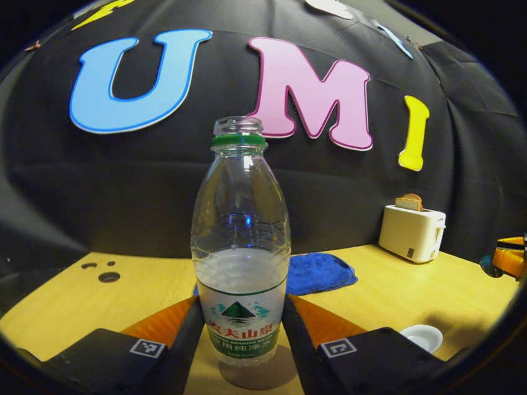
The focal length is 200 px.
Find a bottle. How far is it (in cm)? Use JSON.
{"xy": [239, 224], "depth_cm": 9.6}
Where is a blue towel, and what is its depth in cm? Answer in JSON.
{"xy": [319, 272], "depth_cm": 39.5}
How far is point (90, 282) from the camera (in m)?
0.31
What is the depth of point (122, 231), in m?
0.43
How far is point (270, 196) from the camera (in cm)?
10.1
